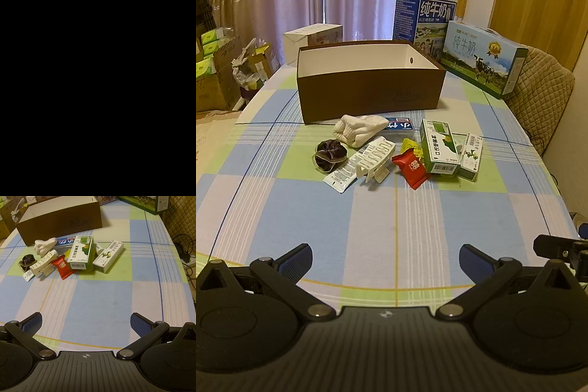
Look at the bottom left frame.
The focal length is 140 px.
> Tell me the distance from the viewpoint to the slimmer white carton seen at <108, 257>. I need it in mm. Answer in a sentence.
The slimmer white carton seen at <108, 257> sits 376 mm from the camera.
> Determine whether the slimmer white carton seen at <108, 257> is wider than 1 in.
Yep
